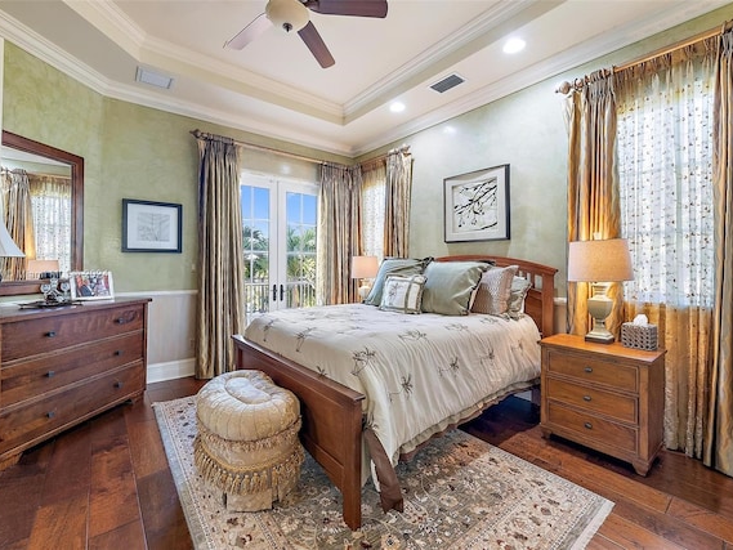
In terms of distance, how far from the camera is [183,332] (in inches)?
147

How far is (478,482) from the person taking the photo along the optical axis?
1.95 metres

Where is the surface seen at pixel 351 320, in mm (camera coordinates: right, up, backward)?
(-118, -330, -2513)

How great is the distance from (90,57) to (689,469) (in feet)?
17.3

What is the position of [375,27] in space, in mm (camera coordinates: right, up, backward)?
(68, 2025, -2816)

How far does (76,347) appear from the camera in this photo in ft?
8.00

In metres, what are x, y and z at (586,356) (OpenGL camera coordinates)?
(1.41, -0.52, -2.26)

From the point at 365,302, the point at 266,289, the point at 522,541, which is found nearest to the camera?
the point at 522,541

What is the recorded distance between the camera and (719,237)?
2.14m

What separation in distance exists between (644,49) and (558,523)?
3095 mm

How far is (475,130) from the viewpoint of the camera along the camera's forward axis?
3.58m

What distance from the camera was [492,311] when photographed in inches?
110

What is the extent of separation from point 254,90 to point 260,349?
109 inches

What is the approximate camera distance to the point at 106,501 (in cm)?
173

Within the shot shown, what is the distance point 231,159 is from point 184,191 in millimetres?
627

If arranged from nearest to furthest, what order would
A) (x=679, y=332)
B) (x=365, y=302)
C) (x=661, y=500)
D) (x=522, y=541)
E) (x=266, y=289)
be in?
(x=522, y=541) → (x=661, y=500) → (x=679, y=332) → (x=365, y=302) → (x=266, y=289)

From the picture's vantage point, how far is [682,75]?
2339 millimetres

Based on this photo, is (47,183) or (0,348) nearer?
(0,348)

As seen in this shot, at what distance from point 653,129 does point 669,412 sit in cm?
194

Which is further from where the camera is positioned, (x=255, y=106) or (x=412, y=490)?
(x=255, y=106)

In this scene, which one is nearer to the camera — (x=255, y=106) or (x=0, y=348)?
(x=0, y=348)

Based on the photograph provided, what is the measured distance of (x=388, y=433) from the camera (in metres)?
1.62

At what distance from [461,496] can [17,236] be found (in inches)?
139
